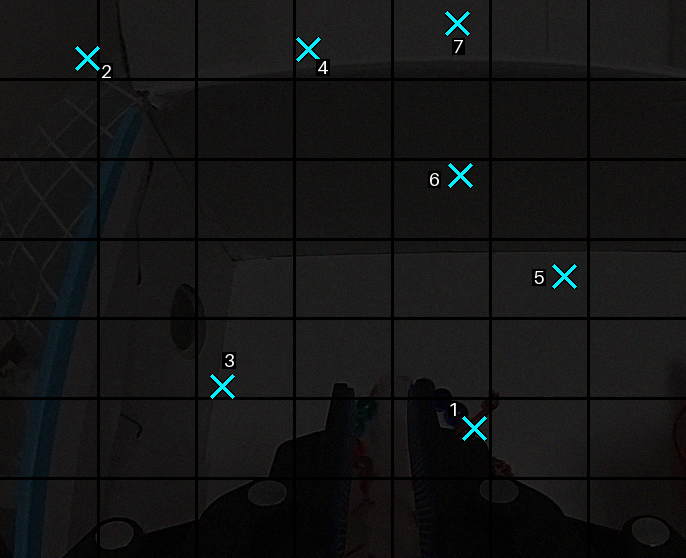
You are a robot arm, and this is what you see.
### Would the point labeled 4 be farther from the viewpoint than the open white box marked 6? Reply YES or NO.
YES

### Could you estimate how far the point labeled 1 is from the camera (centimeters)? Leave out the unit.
20.7

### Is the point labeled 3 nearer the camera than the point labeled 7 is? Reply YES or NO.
YES

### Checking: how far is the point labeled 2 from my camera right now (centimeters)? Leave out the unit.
71.9

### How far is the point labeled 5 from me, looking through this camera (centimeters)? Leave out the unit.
23.8

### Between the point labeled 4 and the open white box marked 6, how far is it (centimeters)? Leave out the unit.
22.4

